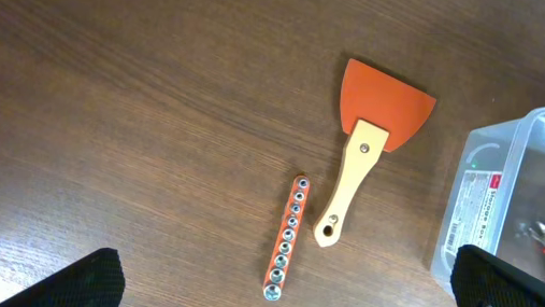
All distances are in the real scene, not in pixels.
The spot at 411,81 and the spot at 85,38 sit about 0.34 metres from each other.
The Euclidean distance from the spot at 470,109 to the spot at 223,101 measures 0.26 metres.
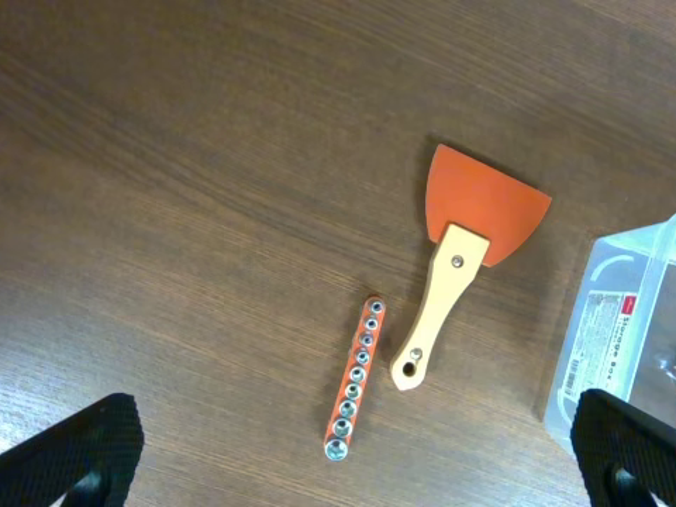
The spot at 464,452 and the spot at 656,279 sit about 0.19 metres from each other.
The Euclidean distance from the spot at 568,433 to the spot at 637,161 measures 0.23 metres.
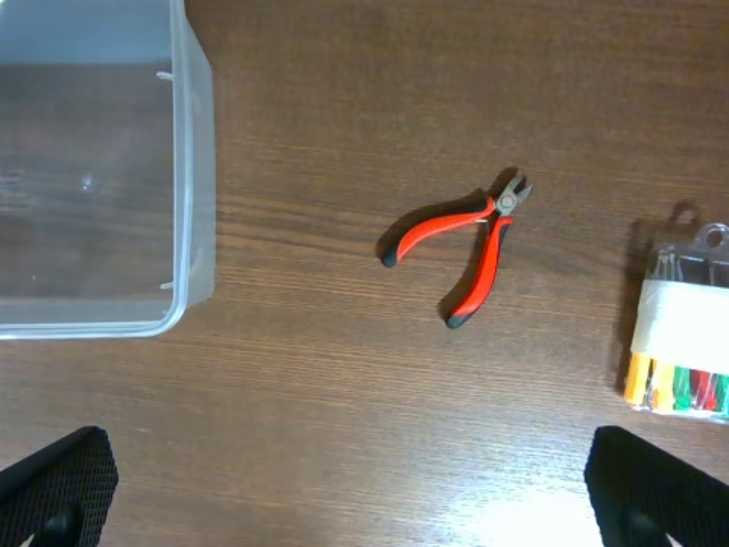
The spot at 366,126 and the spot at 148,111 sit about 0.15 metres from each other.
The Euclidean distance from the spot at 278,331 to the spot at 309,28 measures 0.21 metres.
